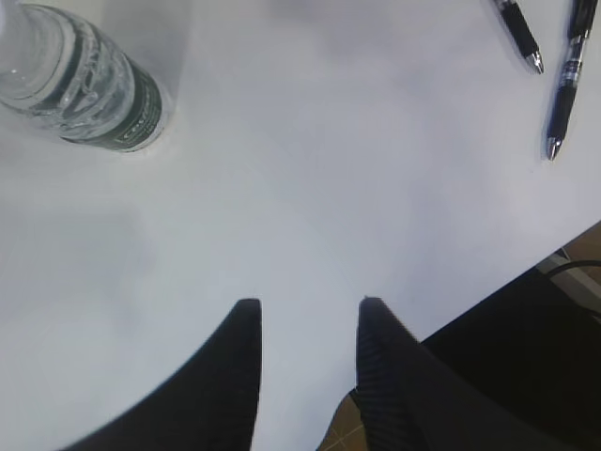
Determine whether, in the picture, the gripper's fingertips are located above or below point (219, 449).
Above.
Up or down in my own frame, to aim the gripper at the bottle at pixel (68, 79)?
Up.
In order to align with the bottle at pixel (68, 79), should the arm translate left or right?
Left.
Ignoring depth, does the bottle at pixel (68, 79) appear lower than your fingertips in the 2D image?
No.
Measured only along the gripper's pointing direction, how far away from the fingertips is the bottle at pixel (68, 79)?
About 11.9 cm.
